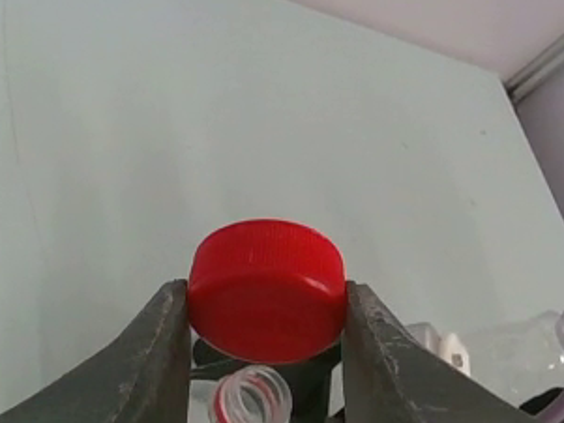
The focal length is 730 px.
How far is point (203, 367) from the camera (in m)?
0.397
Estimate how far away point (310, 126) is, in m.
0.717
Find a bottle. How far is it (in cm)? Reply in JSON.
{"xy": [237, 410], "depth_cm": 33.1}
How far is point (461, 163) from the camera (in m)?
0.844
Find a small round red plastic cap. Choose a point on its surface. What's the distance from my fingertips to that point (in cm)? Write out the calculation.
Where the fingertips would meet: at (269, 305), depth ~ 14.9 cm
Small round red plastic cap: at (265, 277), depth ~ 13.4 cm
Forward = object depth - fingertip depth = 13.4 - 14.9 = -1.5 cm
Right of the fingertips ~ -0.1 cm
Down from the fingertips ~ -0.7 cm
Distance = sqrt(forward**2 + right**2 + down**2) = sqrt((-1.5)**2 + (-0.1)**2 + (-0.7)**2) = 1.7 cm
